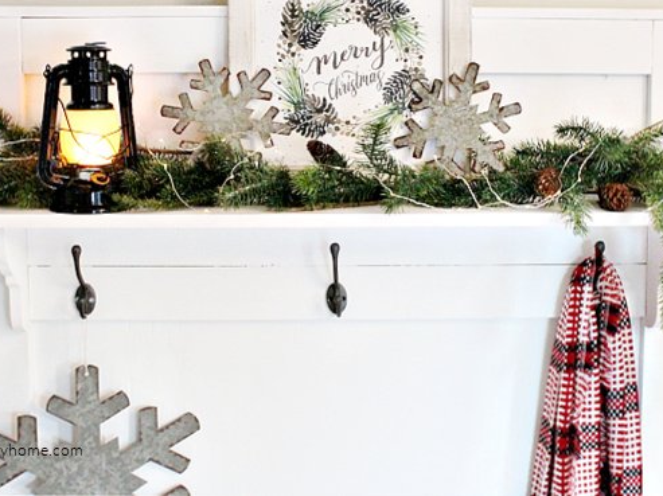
How far from the camera would you say the white headboard is? -> 2.06 m.
How far from the camera would you say the black metal lantern is? -> 1.89 m.
How far from the camera would you say the lantern glass globe is? -> 1.89 m.
How far from the camera would you say the white mantel shelf located at (291, 219) is? -> 1.85 m.
How far from the camera would you say the large snowflake ornament located at (457, 124) is? -> 1.98 m.
How far from the camera would you say the spot at (519, 127) is? -> 2.09 m.
Depth to the spot at (194, 252), please. -> 2.07 m.
Would the spot at (197, 250) be more than 5 m from the camera in this shot? -> No.
